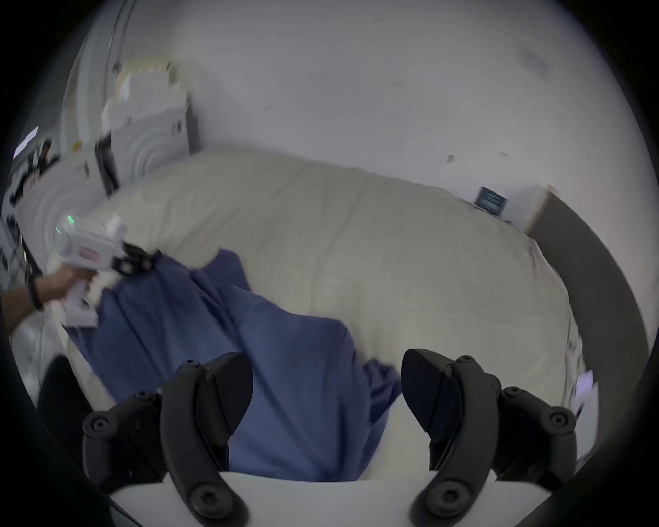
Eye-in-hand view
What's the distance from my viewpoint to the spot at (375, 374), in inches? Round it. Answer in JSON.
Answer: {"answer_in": 9}
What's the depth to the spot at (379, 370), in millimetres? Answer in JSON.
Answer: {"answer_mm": 234}
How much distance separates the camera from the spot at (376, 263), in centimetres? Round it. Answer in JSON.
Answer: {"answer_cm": 38}
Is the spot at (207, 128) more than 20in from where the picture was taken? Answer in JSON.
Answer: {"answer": true}
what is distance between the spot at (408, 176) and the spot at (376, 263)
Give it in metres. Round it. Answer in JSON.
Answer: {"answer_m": 0.73}
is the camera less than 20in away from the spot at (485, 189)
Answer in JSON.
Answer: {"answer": false}
